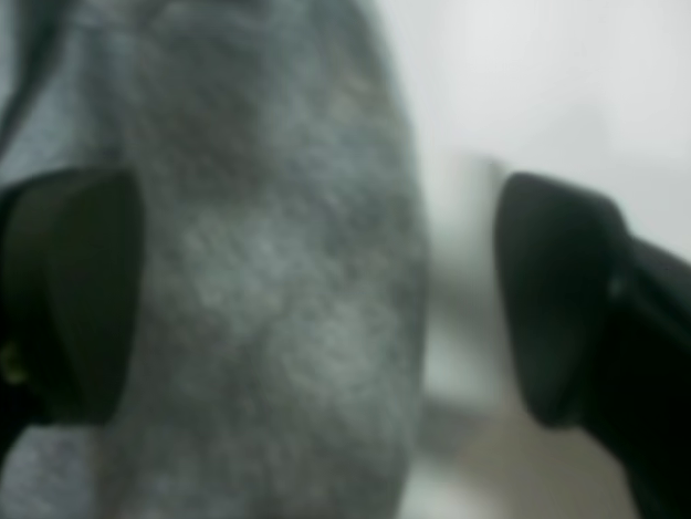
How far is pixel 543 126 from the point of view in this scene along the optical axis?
10.9 centimetres

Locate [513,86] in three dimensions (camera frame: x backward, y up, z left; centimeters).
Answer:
(-11.1, 3.1, -3.0)

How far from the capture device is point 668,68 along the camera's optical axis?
104 mm

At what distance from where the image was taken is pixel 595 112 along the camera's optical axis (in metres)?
0.107

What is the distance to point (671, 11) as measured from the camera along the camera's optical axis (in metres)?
0.104

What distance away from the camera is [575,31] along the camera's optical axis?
4.27 inches

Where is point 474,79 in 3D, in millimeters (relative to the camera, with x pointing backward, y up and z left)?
(-113, 33, -24)

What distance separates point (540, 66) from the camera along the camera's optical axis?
110 mm

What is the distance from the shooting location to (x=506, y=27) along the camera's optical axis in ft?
0.366

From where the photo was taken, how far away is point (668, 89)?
10.4 cm

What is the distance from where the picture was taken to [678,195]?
0.340 feet
